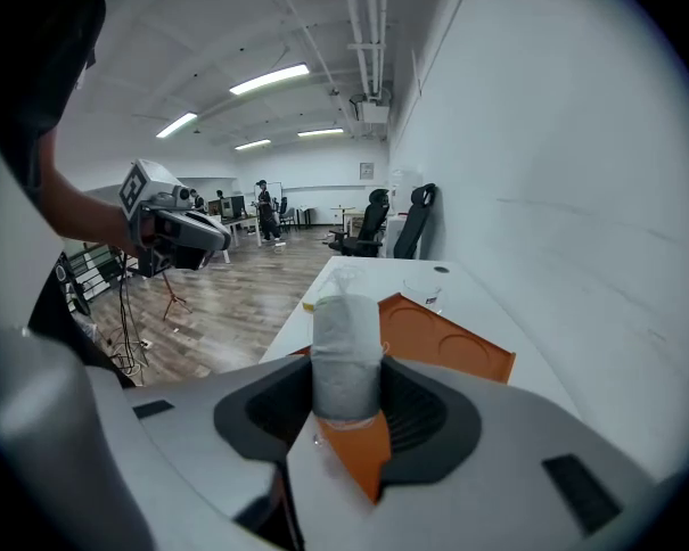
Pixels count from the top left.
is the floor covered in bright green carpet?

no, the floor has a wood-plank look.

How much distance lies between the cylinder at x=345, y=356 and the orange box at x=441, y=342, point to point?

0.8ft.

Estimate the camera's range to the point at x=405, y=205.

4.8ft.

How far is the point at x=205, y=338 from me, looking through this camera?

4.1ft.

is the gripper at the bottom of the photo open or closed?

it's closed around a whitish cylindrical object, with its jaws held apart by it.

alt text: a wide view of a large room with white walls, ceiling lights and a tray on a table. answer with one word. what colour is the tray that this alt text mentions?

orange

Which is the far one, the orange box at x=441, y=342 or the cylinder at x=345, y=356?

The orange box.

